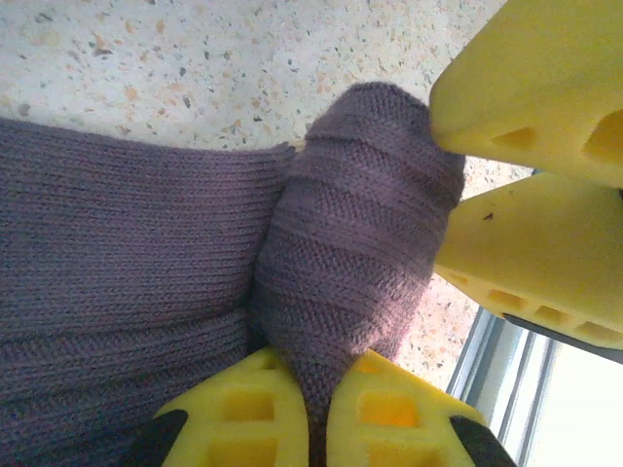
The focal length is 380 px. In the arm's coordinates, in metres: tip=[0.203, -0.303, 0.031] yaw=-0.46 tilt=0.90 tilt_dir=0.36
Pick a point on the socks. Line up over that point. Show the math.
Socks: at (360, 244)
Going straight down, the gripper lands at: (265, 357)
Gap right in the picture ~ -0.007 m (measured in the arm's xy plane; from this camera angle, the point appears right of the landing spot)
Gap up in the picture ~ 0.030 m
Picture right, in the arm's axes = (cos(yaw), sin(yaw)) = (cos(-0.46), sin(-0.46)) = (0.896, -0.444)
Picture up, in the arm's axes = (-sin(yaw), cos(yaw)) = (0.444, 0.896)
Move = gap right * picture right + gap up * picture up = -0.007 * (0.896, -0.444) + 0.030 * (0.444, 0.896) = (0.007, 0.030) m
Goal = tip + move = (0.203, -0.303) + (0.007, 0.030) = (0.210, -0.273) m
Distance to move = sqrt(0.007**2 + 0.030**2) = 0.031 m
Lined up to begin with (within 0.02 m)? 0.031 >= 0.02, so no
